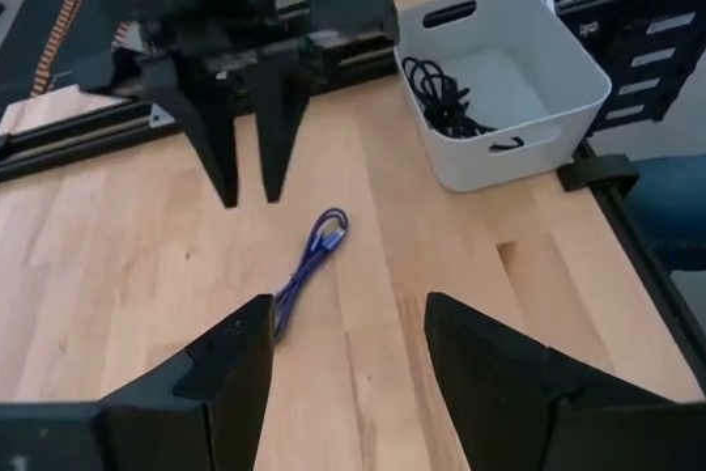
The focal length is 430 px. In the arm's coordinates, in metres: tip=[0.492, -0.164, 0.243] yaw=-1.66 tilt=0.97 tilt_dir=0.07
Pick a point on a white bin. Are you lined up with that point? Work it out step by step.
White bin: pixel (571, 97)
Spot straight below the gripper: (406, 452)
Offset right in the image: about 0.180 m
Offset up in the image: about 0.264 m
Image right, in the arm's axes = (cos(yaw), sin(yaw)) = (cos(-1.66), sin(-1.66)) = (-0.089, -0.996)
Image up, in the arm's axes = (-sin(yaw), cos(yaw)) = (0.996, -0.089)
Move = offset right * image right + offset up * image up = 0.180 * (-0.089, -0.996) + 0.264 * (0.996, -0.089) = (0.247, -0.203) m
Target = tip + move = (0.492, -0.164) + (0.247, -0.203) = (0.739, -0.367) m
Length of the move = sqrt(0.247^2 + (-0.203)^2) = 0.320 m
Lined up (within 0.02 m)? 0.320 >= 0.02, so no
